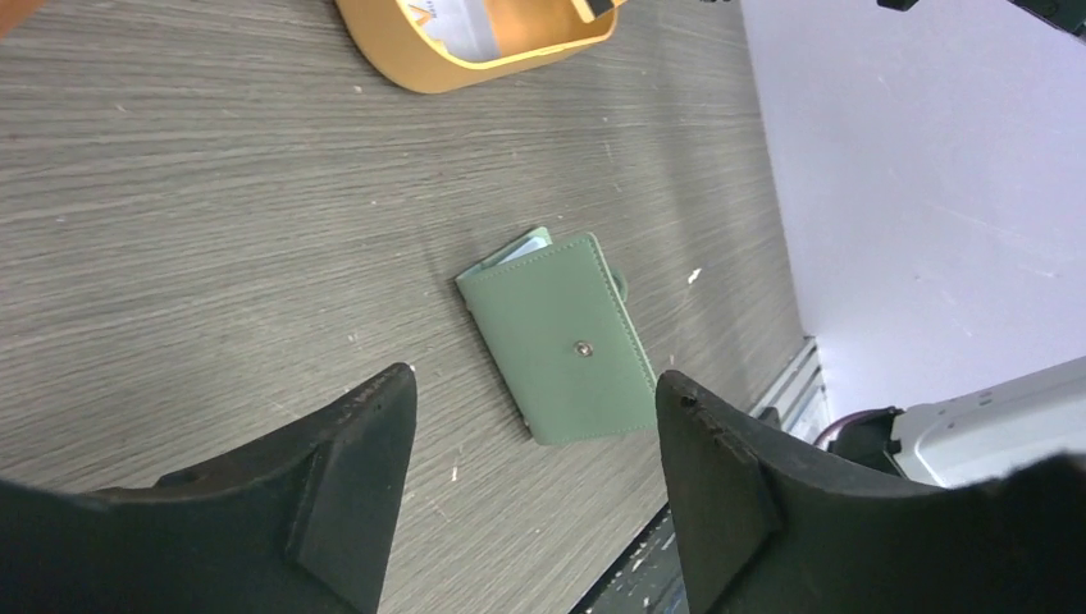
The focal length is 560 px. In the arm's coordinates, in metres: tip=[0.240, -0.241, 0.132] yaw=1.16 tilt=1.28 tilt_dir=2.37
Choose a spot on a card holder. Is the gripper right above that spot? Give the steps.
Card holder: pixel (544, 297)
Where the gripper would land: (318, 398)
Gap right in the image ≈ 0.077 m
Gap up in the image ≈ 0.049 m
Image right, in the arm's axes = (cos(yaw), sin(yaw)) = (cos(1.16), sin(1.16)) = (0.399, 0.917)
Image up, in the arm's axes = (-sin(yaw), cos(yaw)) = (-0.917, 0.399)
Move = gap right * image right + gap up * image up = 0.077 * (0.399, 0.917) + 0.049 * (-0.917, 0.399) = (-0.014, 0.090) m
Goal = tip + move = (0.240, -0.241) + (-0.014, 0.090) = (0.226, -0.151) m
Length of the move = sqrt((-0.014)^2 + 0.090^2) = 0.091 m
Lined up (within 0.02 m)? 0.091 >= 0.02, so no
